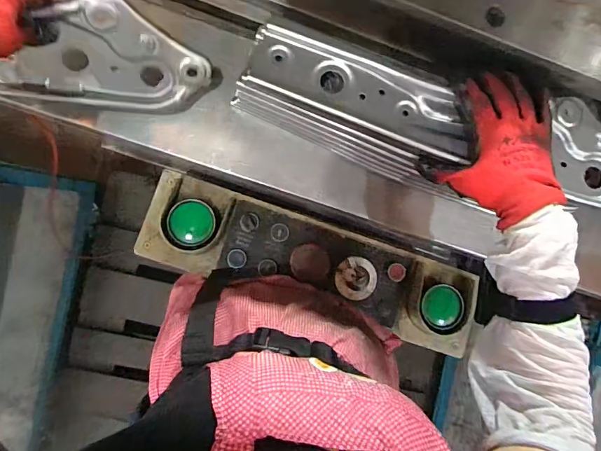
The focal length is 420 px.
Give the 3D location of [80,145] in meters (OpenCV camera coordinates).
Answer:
(-0.688, -0.251, 1.308)

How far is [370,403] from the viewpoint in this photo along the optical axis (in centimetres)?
29.5

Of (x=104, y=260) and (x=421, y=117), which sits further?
(x=104, y=260)

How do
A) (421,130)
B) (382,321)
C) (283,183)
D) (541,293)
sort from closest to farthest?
1. (541,293)
2. (421,130)
3. (283,183)
4. (382,321)

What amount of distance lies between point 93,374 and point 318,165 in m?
1.287

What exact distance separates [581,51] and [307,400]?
1.451 ft

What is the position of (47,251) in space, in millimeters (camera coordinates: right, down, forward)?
(-767, 78, 1268)

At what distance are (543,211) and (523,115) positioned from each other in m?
0.101

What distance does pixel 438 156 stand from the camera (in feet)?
1.414

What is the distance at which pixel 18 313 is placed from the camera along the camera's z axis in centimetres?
129.2

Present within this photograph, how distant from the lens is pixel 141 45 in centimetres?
44.1

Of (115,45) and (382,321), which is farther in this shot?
(382,321)

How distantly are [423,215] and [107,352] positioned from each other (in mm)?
1284

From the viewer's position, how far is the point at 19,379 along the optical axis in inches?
52.55

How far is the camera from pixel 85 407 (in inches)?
55.61

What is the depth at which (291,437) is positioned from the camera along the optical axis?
0.833ft

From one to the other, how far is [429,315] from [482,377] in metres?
0.267

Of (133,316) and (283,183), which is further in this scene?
(133,316)

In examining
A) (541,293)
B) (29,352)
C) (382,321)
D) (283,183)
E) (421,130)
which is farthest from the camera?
(29,352)

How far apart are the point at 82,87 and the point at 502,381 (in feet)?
1.739

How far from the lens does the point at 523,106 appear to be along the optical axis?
1.355 ft

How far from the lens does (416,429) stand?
292 millimetres

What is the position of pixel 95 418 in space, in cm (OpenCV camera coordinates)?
(-69.6, 65.5, 141.8)
